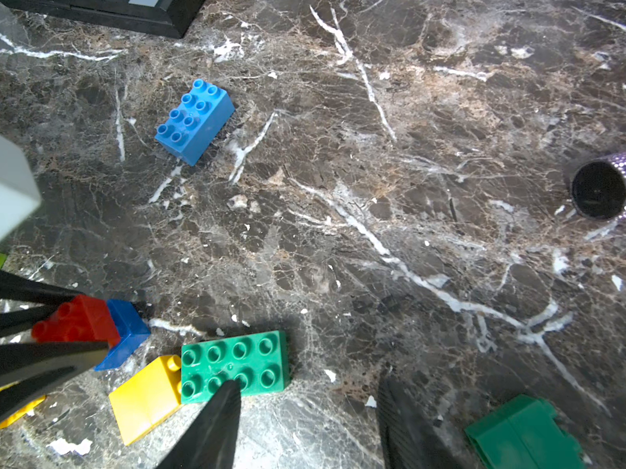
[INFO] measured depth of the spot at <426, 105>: 0.222 m.
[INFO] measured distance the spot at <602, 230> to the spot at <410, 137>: 0.136 m.
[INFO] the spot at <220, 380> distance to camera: 0.152 m.
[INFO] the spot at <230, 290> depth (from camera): 0.191 m.
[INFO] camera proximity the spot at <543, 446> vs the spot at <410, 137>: The spot at <543, 446>.
